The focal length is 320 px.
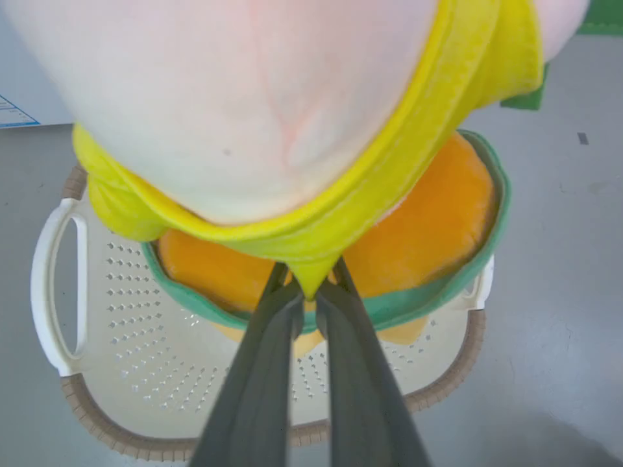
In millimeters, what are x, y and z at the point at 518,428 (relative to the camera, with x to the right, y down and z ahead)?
(251, 237, 374)

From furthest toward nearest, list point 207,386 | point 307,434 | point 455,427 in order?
point 455,427, point 207,386, point 307,434

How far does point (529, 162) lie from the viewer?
0.450 metres

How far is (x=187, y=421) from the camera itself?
243 millimetres

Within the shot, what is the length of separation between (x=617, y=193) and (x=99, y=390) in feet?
2.232

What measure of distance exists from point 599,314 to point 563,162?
0.732ft

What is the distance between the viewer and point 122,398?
22.8 cm

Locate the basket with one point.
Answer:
(119, 305)

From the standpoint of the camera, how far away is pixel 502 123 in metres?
0.455

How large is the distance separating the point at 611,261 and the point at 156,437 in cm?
58.8

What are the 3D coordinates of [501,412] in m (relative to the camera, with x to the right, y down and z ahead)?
(0.231, 0.219, 0.377)

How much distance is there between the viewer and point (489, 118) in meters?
0.453

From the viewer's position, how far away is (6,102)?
1.047 ft

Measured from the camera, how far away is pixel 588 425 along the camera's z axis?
0.380 metres

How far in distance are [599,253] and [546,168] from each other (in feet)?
0.467

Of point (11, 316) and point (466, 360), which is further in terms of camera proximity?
point (11, 316)

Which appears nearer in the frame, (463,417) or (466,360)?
(466,360)

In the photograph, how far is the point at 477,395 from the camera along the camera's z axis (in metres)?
0.379
